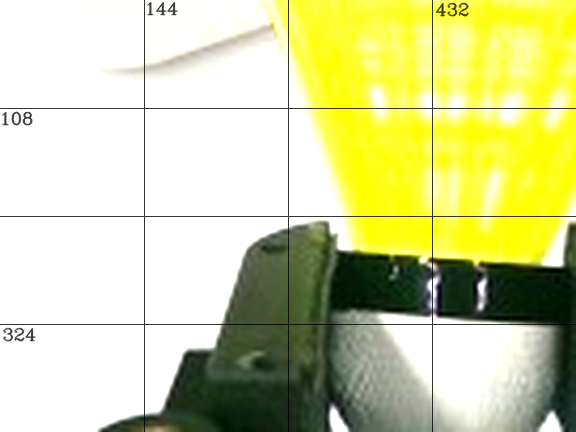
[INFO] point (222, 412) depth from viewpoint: 0.07 m
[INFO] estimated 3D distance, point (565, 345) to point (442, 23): 0.04 m
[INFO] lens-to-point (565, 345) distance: 0.09 m
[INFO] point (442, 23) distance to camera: 0.09 m
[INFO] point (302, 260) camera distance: 0.09 m
